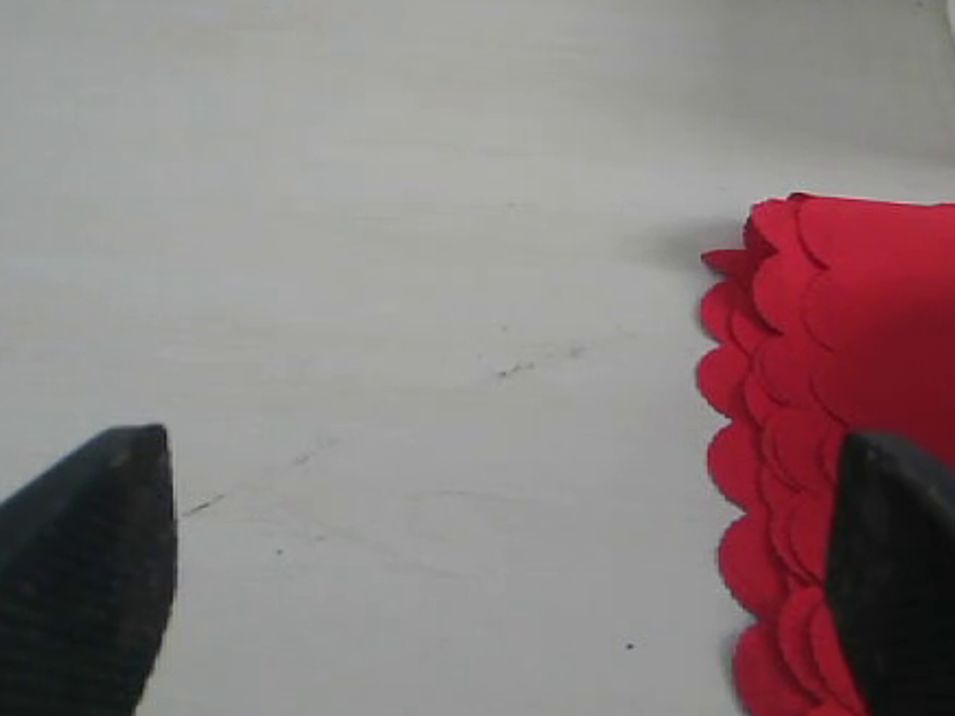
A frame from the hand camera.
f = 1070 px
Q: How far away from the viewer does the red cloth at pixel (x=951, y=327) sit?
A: ~35.0 centimetres
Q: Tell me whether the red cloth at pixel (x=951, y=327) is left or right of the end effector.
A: Right
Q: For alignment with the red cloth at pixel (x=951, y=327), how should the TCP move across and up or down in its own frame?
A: Right 14.3 centimetres, down 8.4 centimetres
